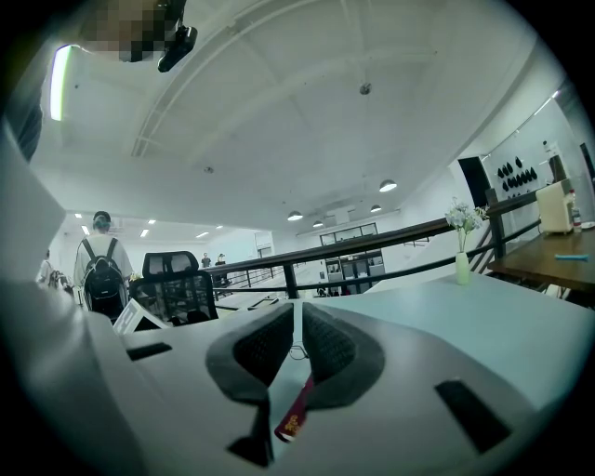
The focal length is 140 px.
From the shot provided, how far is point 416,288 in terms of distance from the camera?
47.4 cm

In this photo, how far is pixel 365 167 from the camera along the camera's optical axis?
3860 mm

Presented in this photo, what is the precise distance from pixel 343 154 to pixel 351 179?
1.257m

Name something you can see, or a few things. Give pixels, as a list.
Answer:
- backpack [102,270]

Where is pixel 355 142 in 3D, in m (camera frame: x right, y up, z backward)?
(1.480, 2.277, -2.974)

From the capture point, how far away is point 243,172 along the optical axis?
122.01 inches

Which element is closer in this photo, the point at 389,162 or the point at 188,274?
the point at 188,274

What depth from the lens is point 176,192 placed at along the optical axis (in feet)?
7.657

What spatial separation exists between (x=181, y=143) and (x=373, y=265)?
25.915 feet

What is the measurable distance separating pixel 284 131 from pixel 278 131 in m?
0.135

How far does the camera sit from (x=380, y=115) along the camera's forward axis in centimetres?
219.6

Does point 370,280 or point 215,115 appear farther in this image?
point 215,115

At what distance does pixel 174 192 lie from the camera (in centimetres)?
229.9

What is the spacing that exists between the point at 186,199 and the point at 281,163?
2.398 m

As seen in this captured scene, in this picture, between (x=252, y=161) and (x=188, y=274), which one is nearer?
(x=188, y=274)

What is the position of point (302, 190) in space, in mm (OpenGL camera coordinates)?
(220, 1507, -4672)

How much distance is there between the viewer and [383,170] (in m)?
3.966

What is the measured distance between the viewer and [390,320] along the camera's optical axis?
0.340 m
